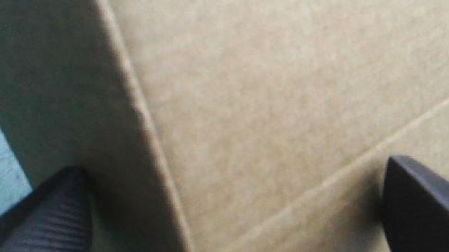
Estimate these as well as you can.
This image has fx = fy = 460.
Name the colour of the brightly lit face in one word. Brown
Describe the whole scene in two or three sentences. A cardboard box fills most of this blurry close-up, with one face brightly lit and another in shadow. Two dark gripper fingers show at the lower left and lower right corners. A small patch of a bluish surface is visible at the left edge.
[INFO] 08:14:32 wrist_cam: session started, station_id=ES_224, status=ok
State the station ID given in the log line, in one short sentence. The station ID is ES_224.
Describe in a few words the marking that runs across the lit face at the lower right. A straight, pale line
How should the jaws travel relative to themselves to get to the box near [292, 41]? Head 0.012 m right, 0.042 m up and 0.001 m back.
